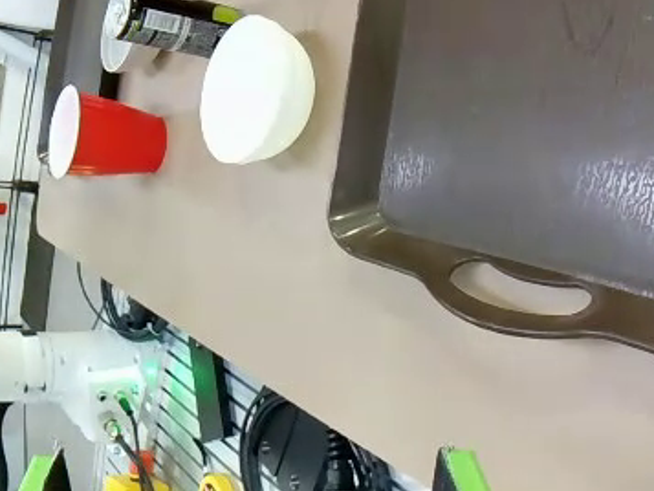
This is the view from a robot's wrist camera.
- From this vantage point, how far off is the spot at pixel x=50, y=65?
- Approx. 101.7 cm.
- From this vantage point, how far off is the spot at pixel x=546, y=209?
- Approx. 33.1 cm.
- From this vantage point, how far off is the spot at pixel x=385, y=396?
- Approx. 41.4 cm.
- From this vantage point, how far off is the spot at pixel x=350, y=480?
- Approx. 60.7 cm.
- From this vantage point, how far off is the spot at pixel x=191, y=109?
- Approx. 65.5 cm.
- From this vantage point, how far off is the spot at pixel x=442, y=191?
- Approx. 38.9 cm.
